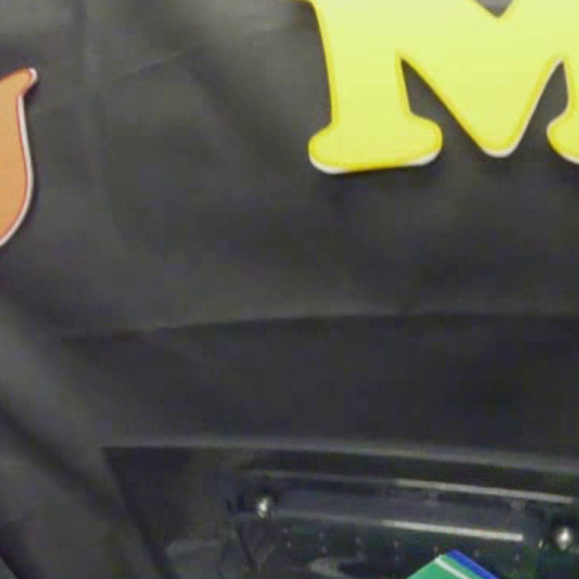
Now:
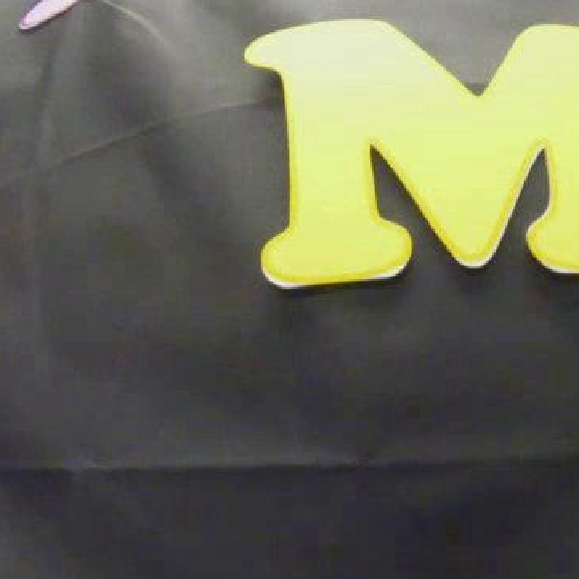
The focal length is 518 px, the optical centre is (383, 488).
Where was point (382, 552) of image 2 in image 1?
[422, 395]
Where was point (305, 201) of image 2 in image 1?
[344, 101]
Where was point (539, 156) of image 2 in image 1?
[558, 67]
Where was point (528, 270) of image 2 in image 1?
[550, 161]
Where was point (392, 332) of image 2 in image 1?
[428, 210]
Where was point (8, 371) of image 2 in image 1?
[80, 256]
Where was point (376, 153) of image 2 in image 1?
[405, 63]
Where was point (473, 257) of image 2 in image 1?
[499, 147]
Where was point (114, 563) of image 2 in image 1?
[185, 413]
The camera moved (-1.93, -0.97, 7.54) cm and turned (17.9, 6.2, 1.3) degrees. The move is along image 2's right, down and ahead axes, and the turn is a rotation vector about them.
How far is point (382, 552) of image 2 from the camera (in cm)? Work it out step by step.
Match in image 1: (422, 395)
Lens distortion: too large to triangulate
Estimated depth: about 49.2 cm
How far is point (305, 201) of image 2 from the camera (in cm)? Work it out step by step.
Match in image 1: (344, 101)
Lens distortion: too large to triangulate
Estimated depth: about 34.3 cm
